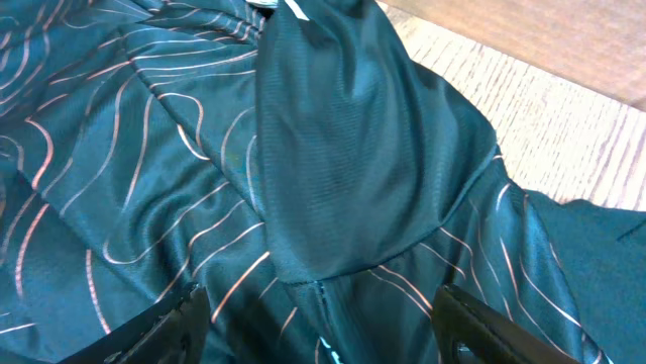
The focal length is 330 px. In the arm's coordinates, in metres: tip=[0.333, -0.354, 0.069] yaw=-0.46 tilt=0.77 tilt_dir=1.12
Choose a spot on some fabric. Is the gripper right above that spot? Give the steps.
Fabric: pixel (240, 156)
Going straight down, the gripper lands at: (320, 300)
Gap right in the picture ≈ -0.036 m
Gap up in the picture ≈ 0.058 m
Picture right, in the arm's axes = (cos(yaw), sin(yaw)) = (cos(-0.46), sin(-0.46)) = (0.896, -0.444)
Picture up, in the arm's axes = (-sin(yaw), cos(yaw)) = (0.444, 0.896)
Move = gap right × picture right + gap up × picture up = -0.036 × (0.896, -0.444) + 0.058 × (0.444, 0.896) = (-0.007, 0.068) m
Target = tip + move = (0.333, -0.354) + (-0.007, 0.068) = (0.326, -0.286) m
Distance to move = √((-0.007)² + 0.068²) = 0.068 m
Lined up (within 0.02 m)? 0.068 ≥ 0.02, so no
